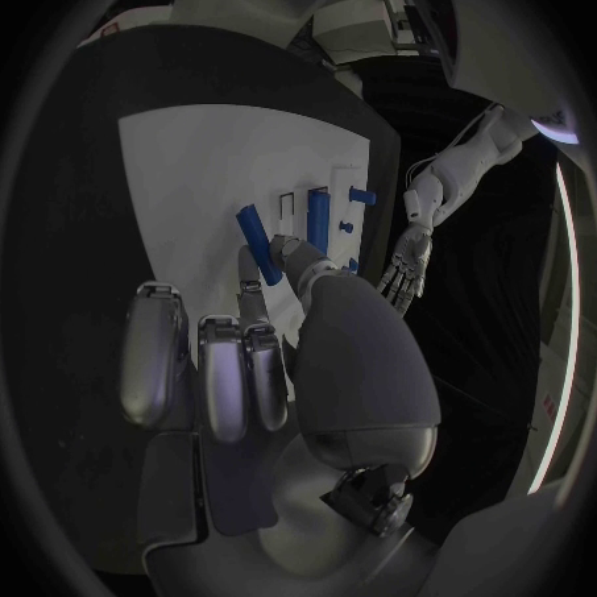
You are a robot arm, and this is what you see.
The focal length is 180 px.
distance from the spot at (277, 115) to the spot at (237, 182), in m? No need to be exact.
0.07
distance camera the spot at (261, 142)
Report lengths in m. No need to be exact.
0.14
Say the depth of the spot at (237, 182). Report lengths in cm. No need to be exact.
13
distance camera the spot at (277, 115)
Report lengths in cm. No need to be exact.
14
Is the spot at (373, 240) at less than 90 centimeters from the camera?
Yes.
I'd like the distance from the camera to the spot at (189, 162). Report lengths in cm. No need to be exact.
10
